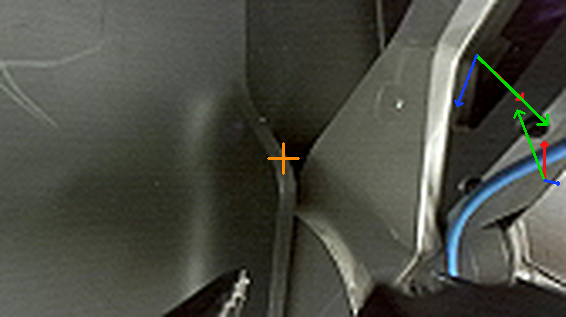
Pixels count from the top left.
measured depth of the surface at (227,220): 6.4 inches
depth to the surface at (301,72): 9.7 inches
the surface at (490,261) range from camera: 7.6 inches
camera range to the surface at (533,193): 6.8 inches
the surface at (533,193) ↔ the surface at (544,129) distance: 3.4 inches
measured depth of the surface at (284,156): 6.1 inches
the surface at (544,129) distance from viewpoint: 4.3 inches
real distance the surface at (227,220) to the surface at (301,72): 5.6 inches
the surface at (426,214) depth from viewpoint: 4.7 inches
